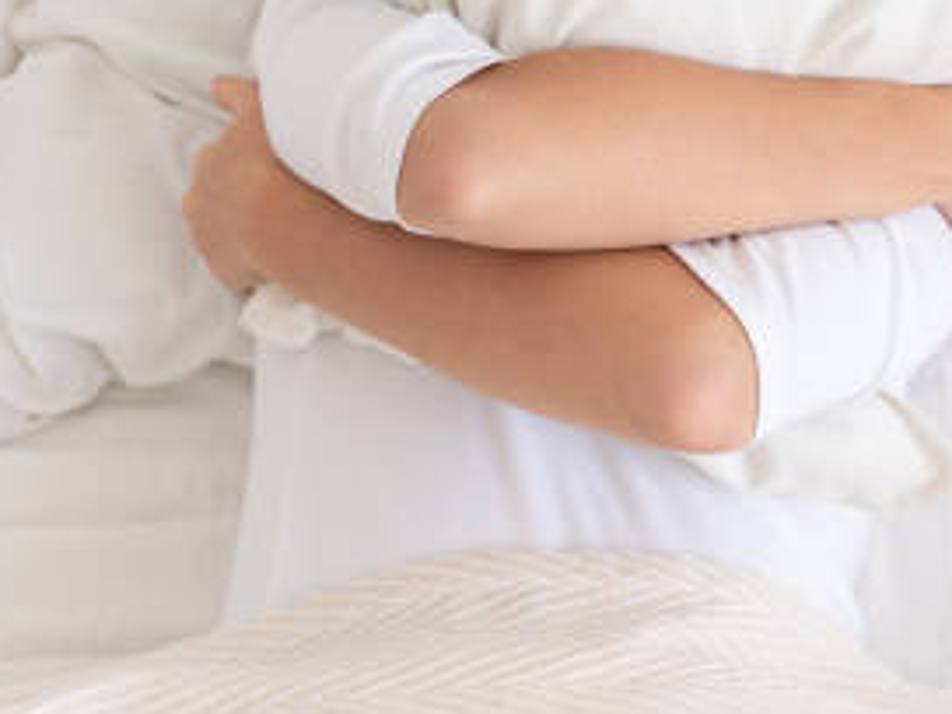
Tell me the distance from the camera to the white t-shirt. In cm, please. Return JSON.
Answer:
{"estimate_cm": 113.2}
